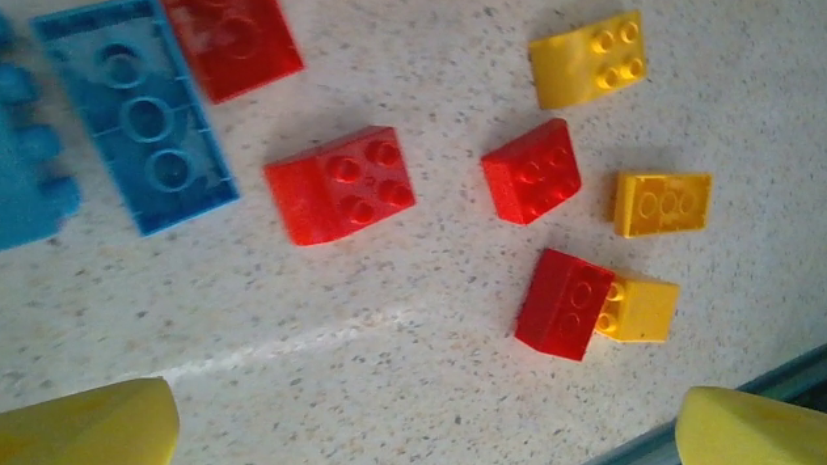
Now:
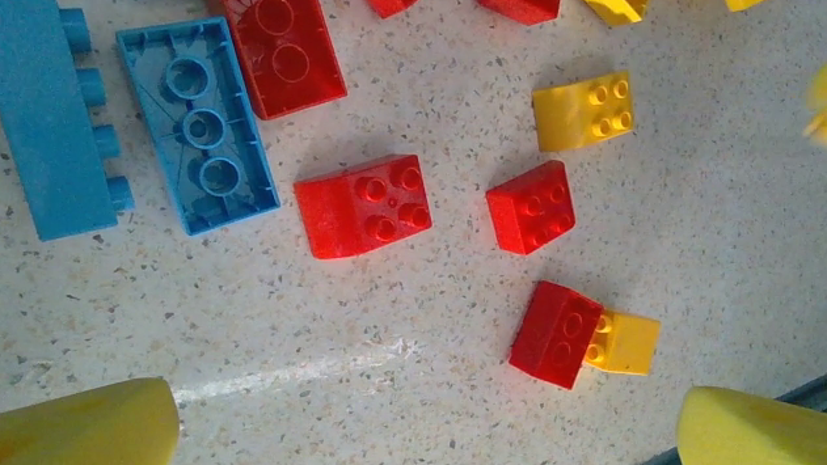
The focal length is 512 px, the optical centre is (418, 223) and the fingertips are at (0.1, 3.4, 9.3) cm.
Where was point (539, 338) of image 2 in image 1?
[544, 311]
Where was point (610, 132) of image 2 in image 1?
[617, 83]
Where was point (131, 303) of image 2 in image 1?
[100, 305]
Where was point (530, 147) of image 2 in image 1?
[528, 105]
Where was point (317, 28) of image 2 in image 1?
out of view
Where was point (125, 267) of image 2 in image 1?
[88, 269]
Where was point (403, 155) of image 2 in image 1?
[380, 127]
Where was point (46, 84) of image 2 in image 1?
out of view
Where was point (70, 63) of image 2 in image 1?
out of view
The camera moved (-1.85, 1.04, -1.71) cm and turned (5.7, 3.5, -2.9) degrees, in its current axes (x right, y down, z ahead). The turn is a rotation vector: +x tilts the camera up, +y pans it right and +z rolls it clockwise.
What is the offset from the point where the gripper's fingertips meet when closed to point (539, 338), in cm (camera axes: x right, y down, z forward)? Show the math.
In image 1: (544, 311)
Lens distortion: small
Corrected for the turn = (544, 311) rotated by (-5.7, -3.5, 2.9) degrees = (508, 369)
Parallax in x = 508 - 539 = -31 px
Pixels from centre = 508 - 418 = 90 px
Depth = (focal length * move right - pixels from centre * move ahead) / parallax = (512 * (-1.85) - 90 * (-1.71)) / (-31) = (-947.2 - (-153.9)) / (-31) = -793.3 / (-31) = 25.6 cm
Right of the camera = (x - centre x) * depth / focal length = (539 - 418) * 25.6 / 512 = 6.1 cm
Down from the camera = (y - centre y) * depth / focal length = (338 - 223) * 25.6 / 512 = 5.8 cm
From the fingertips = (right, down, depth) - fingertips = (6.1, 5.8, 25.6) - (0.1, 3.4, 9.3) = (6.0, 2.4, 16.3) cm
Is that point where the fingertips would close? no
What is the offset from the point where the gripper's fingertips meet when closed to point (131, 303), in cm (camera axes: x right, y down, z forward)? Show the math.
In image 1: (100, 305)
Lens distortion: small
Corrected for the turn = (100, 305) rotated by (-5.7, -3.5, 2.9) degrees = (42, 345)
Parallax in x = 42 - 131 = -89 px
Pixels from centre = 42 - 418 = -376 px
Depth = (focal length * move right - pixels from centre * move ahead) / parallax = (512 * (-1.85) - (-376) * (-1.71)) / (-89) = (-947.2 - 642.96) / (-89) = -1590.16 / (-89) = 17.9 cm
Right of the camera = (x - centre x) * depth / focal length = (131 - 418) * 17.9 / 512 = -10.0 cm
Down from the camera = (y - centre y) * depth / focal length = (303 - 223) * 17.9 / 512 = 2.8 cm
From the fingertips = (right, down, depth) - fingertips = (-10.0, 2.8, 17.9) - (0.1, 3.4, 9.3) = (-10.1, -0.6, 8.6) cm
Is that point where the fingertips would close? no
